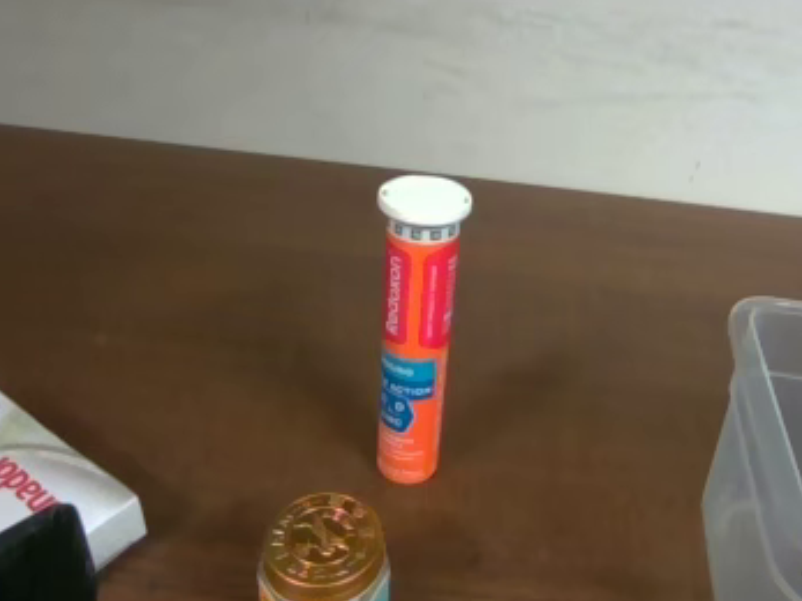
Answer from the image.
How far must the end effector travel sideways and vertically to aim directly at the gold-capped jar? Answer in a sentence.
The move is 4.3 centimeters to the left and 11.2 centimeters down.
Sideways, where's the container located at (421, 202) compared to the fingertips? Tell me briefly.
Roughly 1.5 centimeters to the left.
